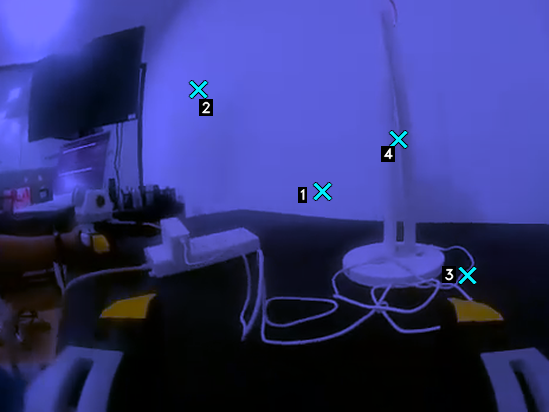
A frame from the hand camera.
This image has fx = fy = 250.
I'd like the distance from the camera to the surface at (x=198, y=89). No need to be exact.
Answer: About 1.29 metres from the camera.
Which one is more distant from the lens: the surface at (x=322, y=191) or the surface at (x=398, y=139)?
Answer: The surface at (x=322, y=191) sits farther back.
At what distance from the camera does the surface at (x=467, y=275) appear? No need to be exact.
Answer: The surface at (x=467, y=275) sits about 0.24 metres away.
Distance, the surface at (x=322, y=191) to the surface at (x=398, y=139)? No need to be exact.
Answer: About 0.46 metres apart.
